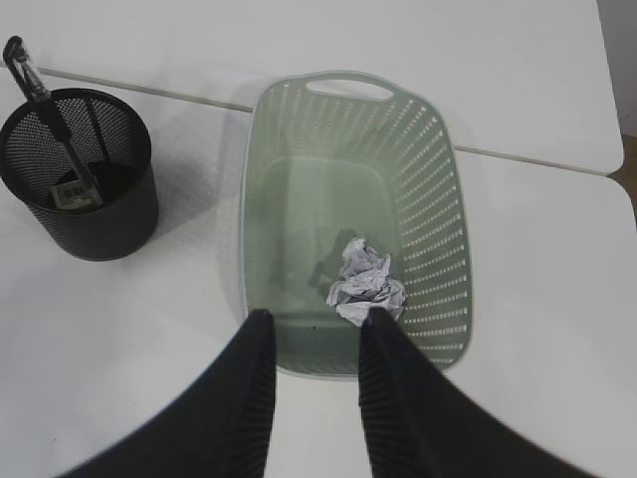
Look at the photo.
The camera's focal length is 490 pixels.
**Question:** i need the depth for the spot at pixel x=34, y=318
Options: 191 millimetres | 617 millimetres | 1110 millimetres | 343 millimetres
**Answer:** 343 millimetres

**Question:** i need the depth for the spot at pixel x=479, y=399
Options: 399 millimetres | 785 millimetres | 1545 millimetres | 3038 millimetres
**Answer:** 399 millimetres

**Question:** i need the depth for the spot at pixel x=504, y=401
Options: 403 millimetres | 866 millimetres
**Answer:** 403 millimetres

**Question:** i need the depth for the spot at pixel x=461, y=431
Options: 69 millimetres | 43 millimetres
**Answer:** 69 millimetres

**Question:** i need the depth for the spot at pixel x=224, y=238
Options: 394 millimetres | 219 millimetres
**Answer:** 394 millimetres

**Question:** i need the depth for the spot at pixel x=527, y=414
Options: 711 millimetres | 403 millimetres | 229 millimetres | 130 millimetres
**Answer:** 403 millimetres

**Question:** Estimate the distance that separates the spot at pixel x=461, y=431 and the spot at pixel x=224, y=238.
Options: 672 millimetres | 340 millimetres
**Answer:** 340 millimetres

